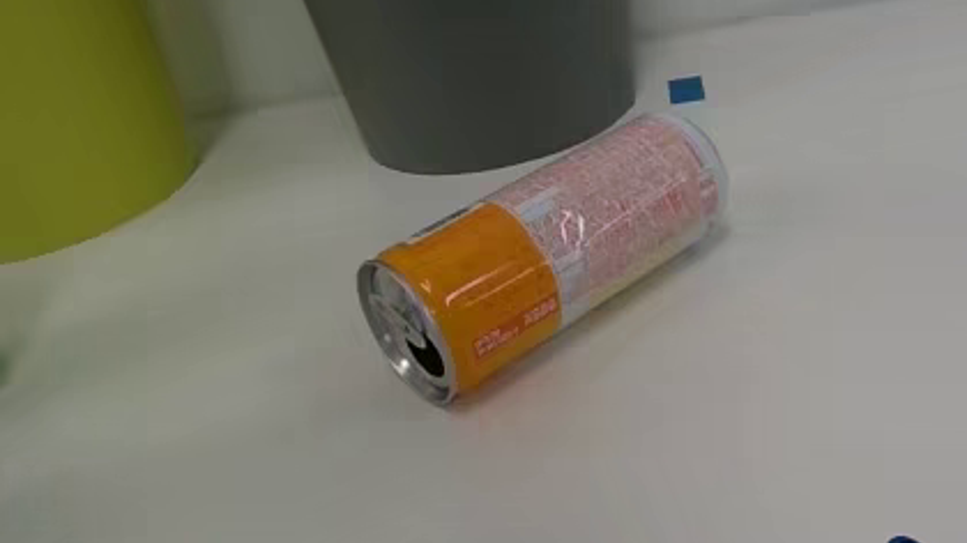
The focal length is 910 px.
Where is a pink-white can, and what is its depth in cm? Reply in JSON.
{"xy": [546, 249], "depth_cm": 29.0}
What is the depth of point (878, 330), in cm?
29.1
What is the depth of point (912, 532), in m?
0.22
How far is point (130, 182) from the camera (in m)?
0.48
